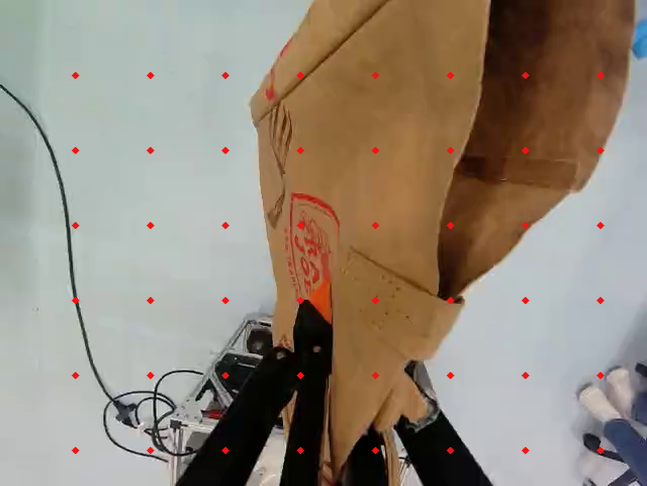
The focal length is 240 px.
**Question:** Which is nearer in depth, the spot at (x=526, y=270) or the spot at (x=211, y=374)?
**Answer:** The spot at (x=211, y=374), I think.

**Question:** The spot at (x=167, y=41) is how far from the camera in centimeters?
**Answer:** It's 86.2 centimeters away.

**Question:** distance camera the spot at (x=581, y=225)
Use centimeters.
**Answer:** I'd estimate 100.1 centimeters.

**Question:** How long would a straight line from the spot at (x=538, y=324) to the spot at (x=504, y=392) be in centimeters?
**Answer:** Straight line: 37.6 centimeters.

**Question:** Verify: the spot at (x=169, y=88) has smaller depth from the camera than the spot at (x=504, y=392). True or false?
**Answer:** True.

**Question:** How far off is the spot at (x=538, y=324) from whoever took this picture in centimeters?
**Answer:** 109.6 centimeters.

